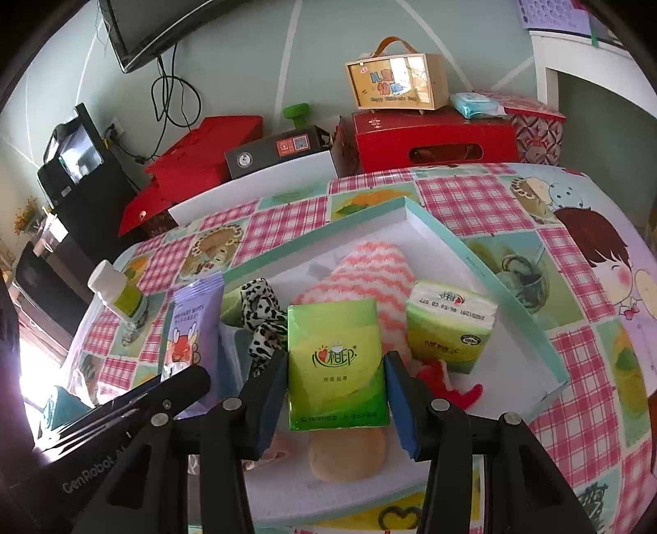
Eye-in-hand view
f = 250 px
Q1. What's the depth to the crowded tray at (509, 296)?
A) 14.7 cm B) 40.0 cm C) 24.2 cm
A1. A

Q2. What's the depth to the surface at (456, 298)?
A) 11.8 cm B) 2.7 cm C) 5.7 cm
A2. A

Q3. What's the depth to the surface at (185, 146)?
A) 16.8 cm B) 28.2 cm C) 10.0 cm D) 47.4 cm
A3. D

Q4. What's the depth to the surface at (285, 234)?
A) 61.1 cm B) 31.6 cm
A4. B

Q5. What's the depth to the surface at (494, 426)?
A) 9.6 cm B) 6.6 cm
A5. B

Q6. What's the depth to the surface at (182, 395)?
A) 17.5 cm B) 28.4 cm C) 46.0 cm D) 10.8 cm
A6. D

